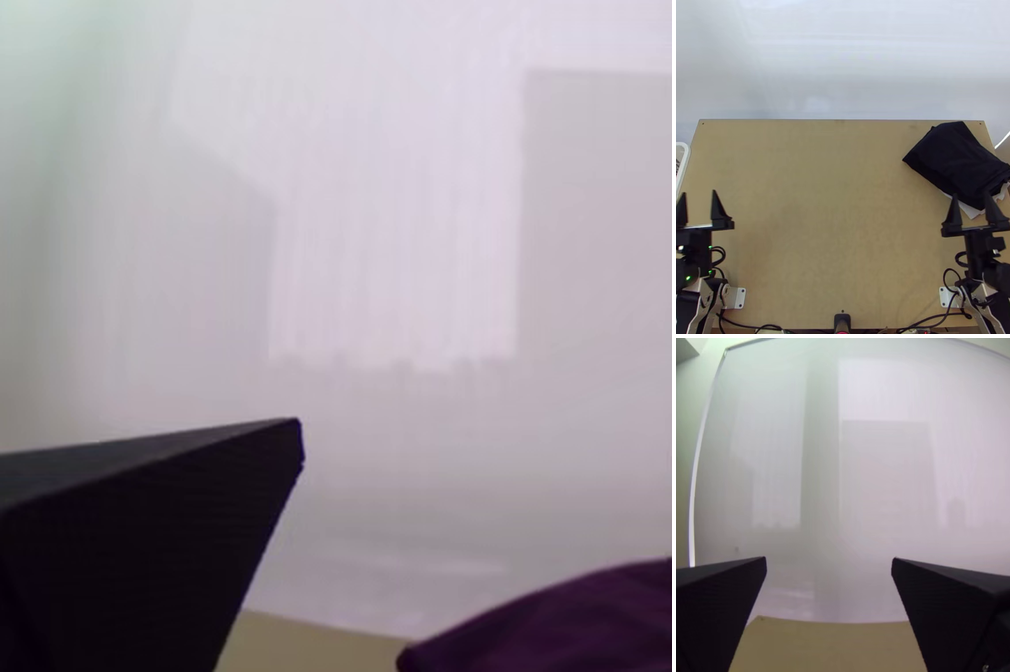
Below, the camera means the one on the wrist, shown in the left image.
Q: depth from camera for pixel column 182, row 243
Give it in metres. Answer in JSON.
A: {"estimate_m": 0.823}
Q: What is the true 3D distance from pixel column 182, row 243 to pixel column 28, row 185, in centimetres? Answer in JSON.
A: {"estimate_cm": 39.1}
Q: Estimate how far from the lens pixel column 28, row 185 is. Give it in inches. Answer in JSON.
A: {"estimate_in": 37.9}
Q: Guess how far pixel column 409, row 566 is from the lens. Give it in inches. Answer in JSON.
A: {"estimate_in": 26.8}
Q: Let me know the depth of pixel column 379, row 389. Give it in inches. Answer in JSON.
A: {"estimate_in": 27.9}
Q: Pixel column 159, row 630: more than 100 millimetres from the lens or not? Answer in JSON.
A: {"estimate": false}
